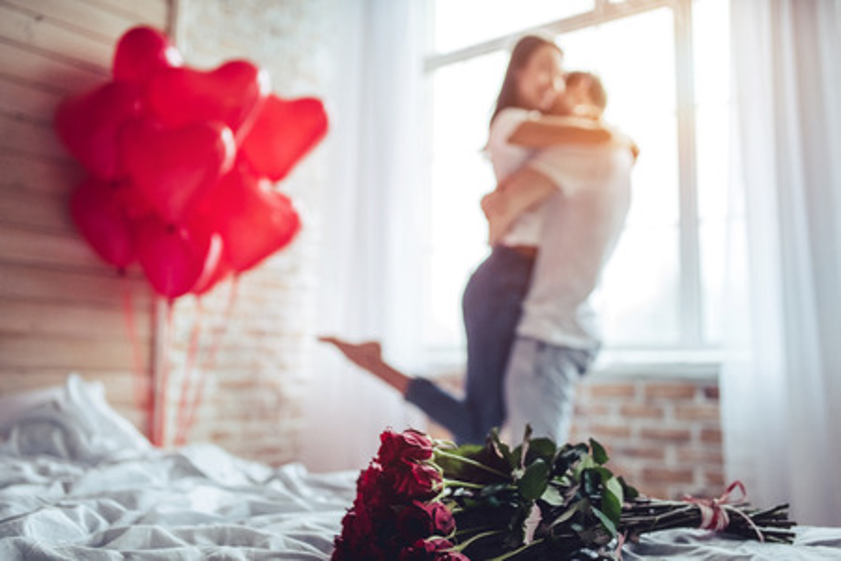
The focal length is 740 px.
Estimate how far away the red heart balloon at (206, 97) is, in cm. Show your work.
Edge pixels: (144, 97), (266, 97)
True span ≈ 35.4 cm
Span in pixels = 266 − 144 = 122 px
Depth = focal length × true span ÷ span in pixels = 740 × 35.4 ÷ 122 = 214.7 cm
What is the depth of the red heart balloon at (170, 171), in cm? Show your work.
Edge pixels: (120, 153), (236, 153)
True span ≈ 31.9 cm
Span in pixels = 236 − 120 = 116 px
Depth = focal length × true span ÷ span in pixels = 740 × 31.9 ÷ 116 = 203.5 cm
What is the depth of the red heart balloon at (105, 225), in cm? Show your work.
Edge pixels: (88, 178), (120, 271)
True span ≈ 30.3 cm
Span in pixels = √((120 − 88)² + (271 − 178)²) = 98 px
Depth = focal length × true span ÷ span in pixels = 740 × 30.3 ÷ 98 = 228.8 cm
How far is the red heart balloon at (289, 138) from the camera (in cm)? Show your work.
Edge pixels: (308, 96), (262, 177)
True span ≈ 29.6 cm
Span in pixels = √((308 − 262)² + (177 − 96)²) = 93 px
Depth = focal length × true span ÷ span in pixels = 740 × 29.6 ÷ 93 = 235.5 cm
